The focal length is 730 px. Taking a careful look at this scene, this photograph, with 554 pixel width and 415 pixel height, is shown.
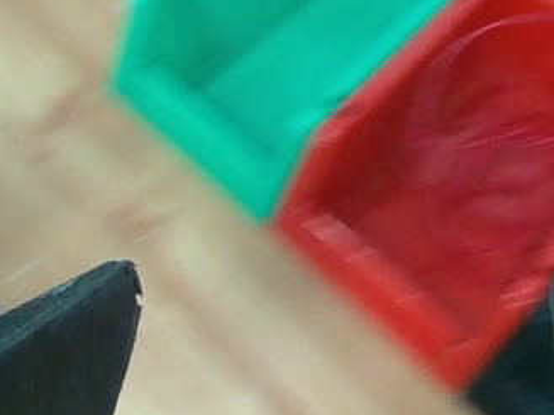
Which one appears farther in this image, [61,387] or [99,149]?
[99,149]

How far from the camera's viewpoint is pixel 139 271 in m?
0.398

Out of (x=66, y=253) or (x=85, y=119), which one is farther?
(x=85, y=119)

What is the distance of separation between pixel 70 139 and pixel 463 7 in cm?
23.4

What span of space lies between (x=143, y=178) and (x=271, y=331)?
0.115 meters

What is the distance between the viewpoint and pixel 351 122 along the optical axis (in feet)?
1.073

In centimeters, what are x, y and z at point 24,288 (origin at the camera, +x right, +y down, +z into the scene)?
(-13.1, 4.2, 40.3)

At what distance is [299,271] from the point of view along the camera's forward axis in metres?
0.386

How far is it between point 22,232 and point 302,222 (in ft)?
0.537

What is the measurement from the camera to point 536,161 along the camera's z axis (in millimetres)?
389

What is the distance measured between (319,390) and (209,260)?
90mm

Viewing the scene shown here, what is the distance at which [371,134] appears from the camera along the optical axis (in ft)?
1.169

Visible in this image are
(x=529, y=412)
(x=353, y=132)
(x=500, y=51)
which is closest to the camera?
(x=529, y=412)

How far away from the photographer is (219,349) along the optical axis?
0.377m

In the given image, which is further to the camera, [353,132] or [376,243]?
[376,243]

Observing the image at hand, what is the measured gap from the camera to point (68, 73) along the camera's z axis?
45.1 centimetres

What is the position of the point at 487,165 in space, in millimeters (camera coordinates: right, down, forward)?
(116, -23, 391)

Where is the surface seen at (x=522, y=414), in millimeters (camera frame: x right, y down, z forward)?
(105, 89, 303)

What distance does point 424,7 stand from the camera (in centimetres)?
34.6

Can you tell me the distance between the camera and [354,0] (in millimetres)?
443

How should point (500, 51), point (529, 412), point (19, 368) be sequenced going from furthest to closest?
point (500, 51)
point (529, 412)
point (19, 368)

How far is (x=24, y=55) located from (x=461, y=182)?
27.4 centimetres

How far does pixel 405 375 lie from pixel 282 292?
0.251 ft
